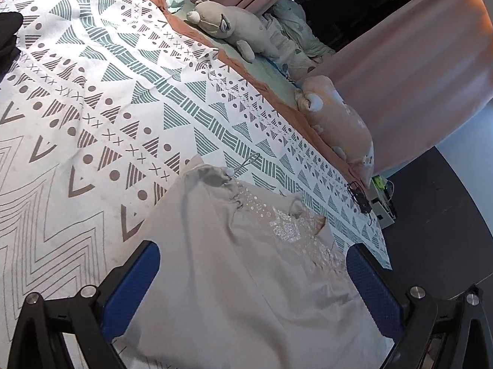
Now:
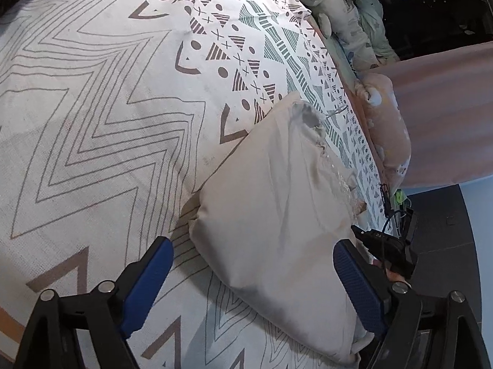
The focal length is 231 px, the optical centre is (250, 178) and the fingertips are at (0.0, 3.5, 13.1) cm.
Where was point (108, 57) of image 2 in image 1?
[22, 210]
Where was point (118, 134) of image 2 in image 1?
[45, 265]
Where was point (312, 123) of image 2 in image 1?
[219, 182]
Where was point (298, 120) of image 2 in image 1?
[197, 188]
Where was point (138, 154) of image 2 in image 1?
[62, 274]
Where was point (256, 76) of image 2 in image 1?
[155, 156]
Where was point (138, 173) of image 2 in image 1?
[67, 287]
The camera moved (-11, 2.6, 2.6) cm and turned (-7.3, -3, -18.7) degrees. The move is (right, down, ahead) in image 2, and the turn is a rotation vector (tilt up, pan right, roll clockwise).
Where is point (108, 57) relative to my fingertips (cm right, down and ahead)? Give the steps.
Same point in image 1: (22, 210)
Lens distortion: too large to triangulate
Estimated depth: about 11.9 cm
Right of the camera: about -9.8 cm
Down from the camera: about -8.3 cm
From the fingertips = (right, down, depth) - fingertips = (-9.8, -8.3, 11.9) - (0.0, 3.5, 13.1) = (-9.8, -11.8, -1.2) cm
Is that point where the fingertips would close? no
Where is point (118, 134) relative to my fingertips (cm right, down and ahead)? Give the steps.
Same point in image 1: (45, 265)
Lens distortion: too large to triangulate
Estimated depth: about 12.2 cm
Right of the camera: about -8.0 cm
Down from the camera: about -2.7 cm
From the fingertips = (right, down, depth) - fingertips = (-8.0, -2.7, 12.2) - (0.0, 3.5, 13.1) = (-8.0, -6.2, -0.9) cm
Is that point where the fingertips would close? no
